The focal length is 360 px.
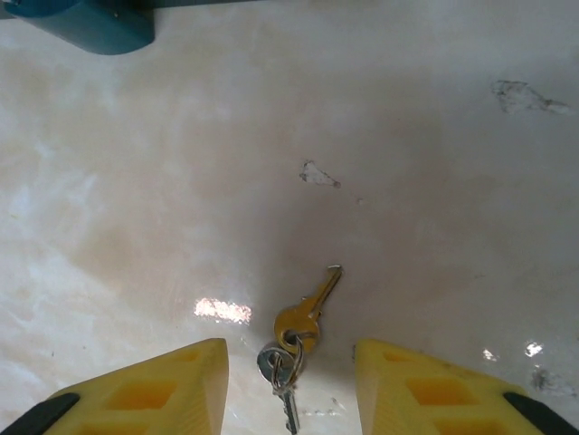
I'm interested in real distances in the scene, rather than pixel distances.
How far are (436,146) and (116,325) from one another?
120 millimetres

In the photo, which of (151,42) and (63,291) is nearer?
(151,42)

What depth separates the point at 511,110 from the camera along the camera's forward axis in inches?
3.28

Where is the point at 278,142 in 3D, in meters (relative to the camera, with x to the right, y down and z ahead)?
(-0.003, -0.022, 0.100)

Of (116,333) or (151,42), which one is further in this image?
(116,333)

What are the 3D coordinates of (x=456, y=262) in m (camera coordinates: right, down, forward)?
(0.043, 0.011, 0.092)

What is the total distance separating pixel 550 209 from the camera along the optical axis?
3.32 inches

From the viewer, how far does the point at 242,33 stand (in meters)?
0.098

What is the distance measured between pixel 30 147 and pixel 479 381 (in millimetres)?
152

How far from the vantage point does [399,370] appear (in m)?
0.072

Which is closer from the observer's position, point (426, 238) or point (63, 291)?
point (426, 238)

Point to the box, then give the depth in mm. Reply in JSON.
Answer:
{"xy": [81, 23], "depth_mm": 89}

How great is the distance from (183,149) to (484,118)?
8.3 centimetres

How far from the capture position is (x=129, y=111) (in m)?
0.111

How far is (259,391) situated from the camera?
11.4cm

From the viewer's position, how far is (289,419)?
112 mm

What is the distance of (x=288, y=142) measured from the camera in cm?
9.9
